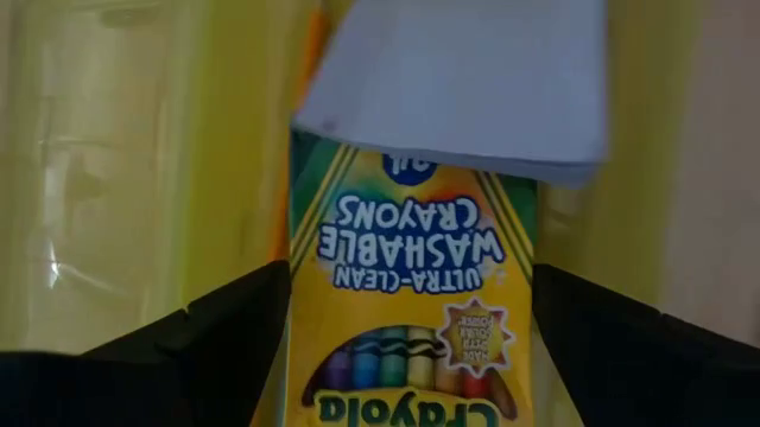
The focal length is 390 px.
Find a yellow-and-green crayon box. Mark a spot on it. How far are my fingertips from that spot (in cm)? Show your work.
Where the fingertips would meet: at (418, 284), depth ≈ 11.0 cm
Yellow-and-green crayon box: at (409, 295), depth ≈ 10.5 cm
Ahead = object depth - fingertip depth = 10.5 - 11.0 = -0.5 cm
Right of the fingertips ≈ -0.3 cm
Down from the fingertips ≈ 0.2 cm
Total distance = √(ahead² + right² + down²) = √((-0.5)² + (-0.3)² + 0.2²) = 0.6 cm
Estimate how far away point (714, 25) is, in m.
0.12
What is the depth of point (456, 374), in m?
0.10
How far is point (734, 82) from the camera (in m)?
0.12
